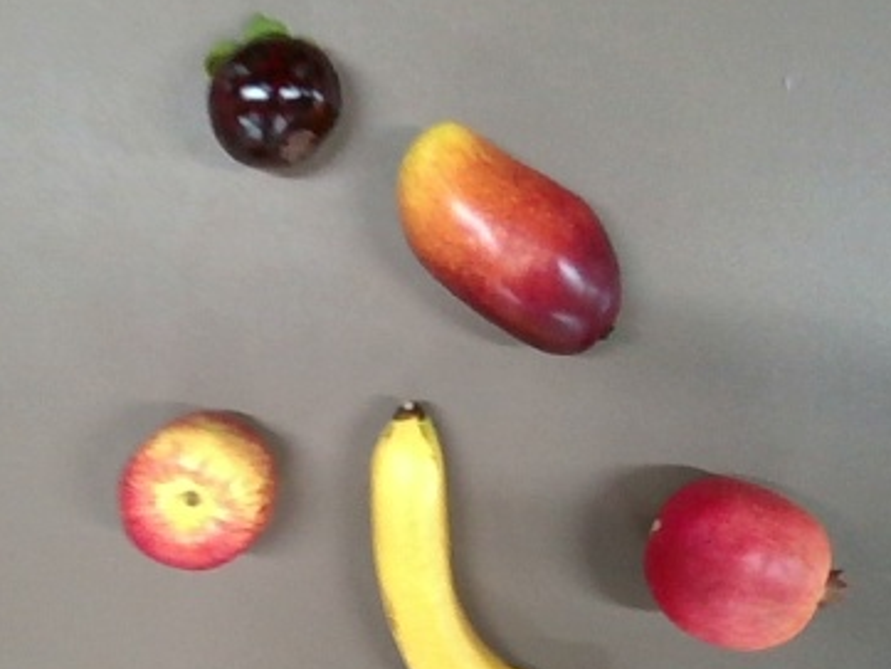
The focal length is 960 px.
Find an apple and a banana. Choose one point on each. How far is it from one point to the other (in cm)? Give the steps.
Apple: at (198, 487), depth ≈ 43.2 cm
Banana: at (438, 591), depth ≈ 46.0 cm
Difference in the image plane ≈ 12.3 cm
Depth difference = 46.0 - 43.2 = 2.8 cm
Total distance = √(difference in the image plane² + depth difference²) = √(12.3² + 2.8²) = 12.6 cm
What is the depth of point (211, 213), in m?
0.474
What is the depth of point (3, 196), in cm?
48.2
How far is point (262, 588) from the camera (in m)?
0.507
